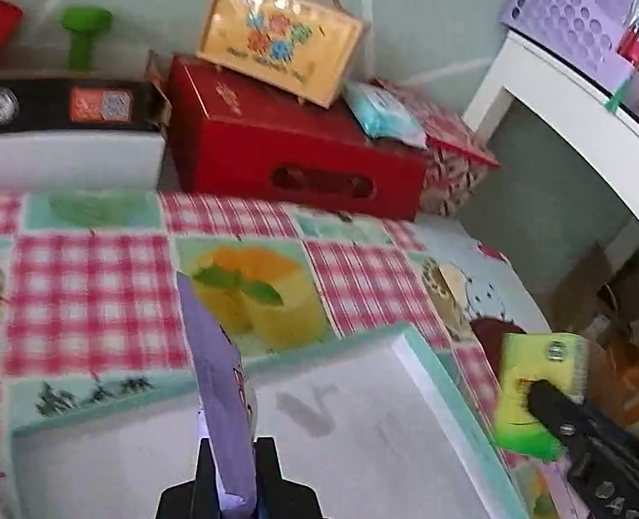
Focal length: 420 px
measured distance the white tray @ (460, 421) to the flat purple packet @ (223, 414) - 0.262 meters
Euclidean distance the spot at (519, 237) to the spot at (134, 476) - 1.322 meters
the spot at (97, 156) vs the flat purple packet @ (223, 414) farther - The spot at (97, 156)
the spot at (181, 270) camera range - 0.307 meters
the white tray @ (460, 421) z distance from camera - 0.294 meters
